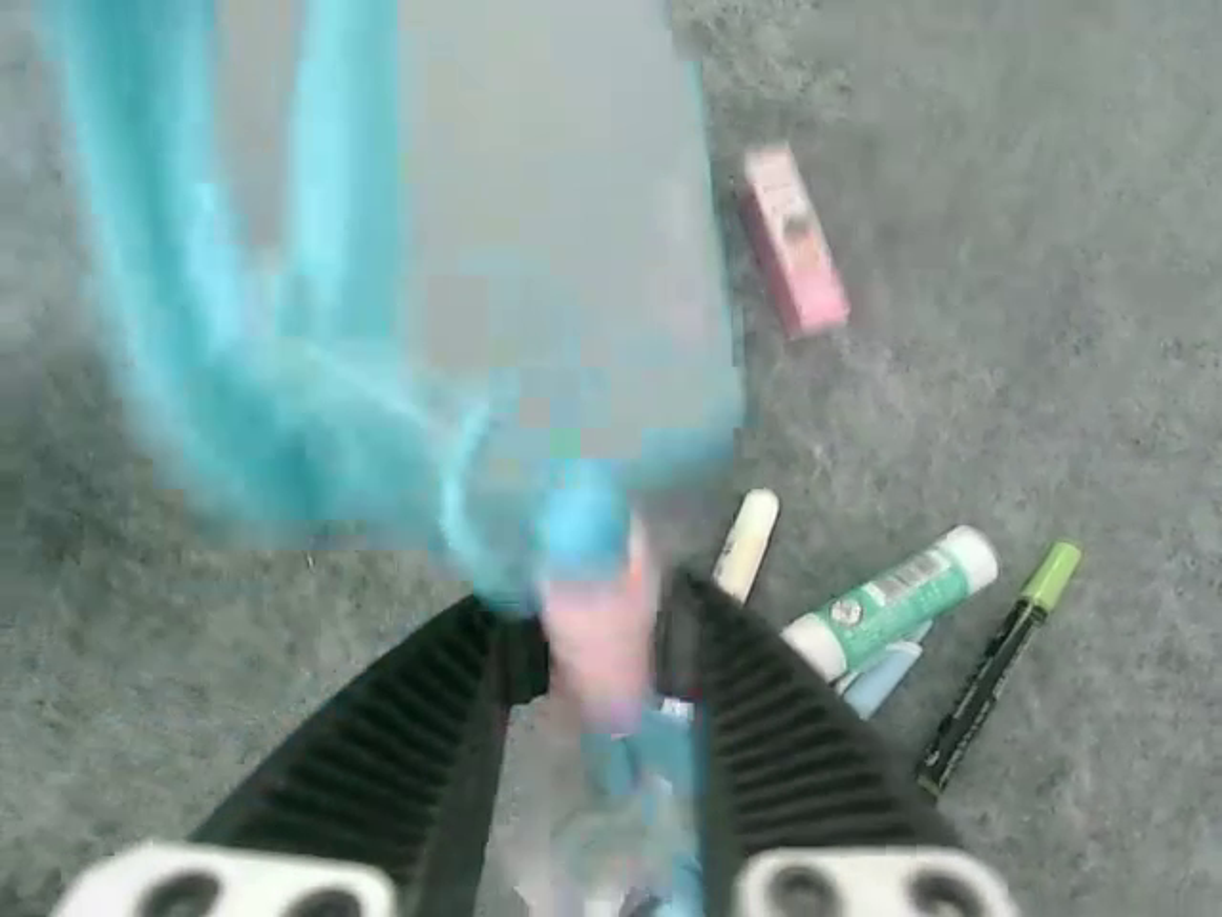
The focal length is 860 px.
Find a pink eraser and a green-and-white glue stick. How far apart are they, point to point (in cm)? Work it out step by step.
Pink eraser: at (791, 237), depth ≈ 27.6 cm
Green-and-white glue stick: at (898, 604), depth ≈ 26.3 cm
Difference in the image plane ≈ 11.9 cm
Depth difference = 27.6 - 26.3 = 1.3 cm
Total distance = √(difference in the image plane² + depth difference²) = √(11.9² + 1.3²) = 12.0 cm
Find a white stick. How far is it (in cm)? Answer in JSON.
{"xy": [743, 545], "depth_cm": 26.5}
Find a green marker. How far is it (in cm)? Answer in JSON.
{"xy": [991, 660], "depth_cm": 28.2}
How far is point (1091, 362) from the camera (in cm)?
30.7
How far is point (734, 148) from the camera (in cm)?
29.0
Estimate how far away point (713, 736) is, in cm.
10.0
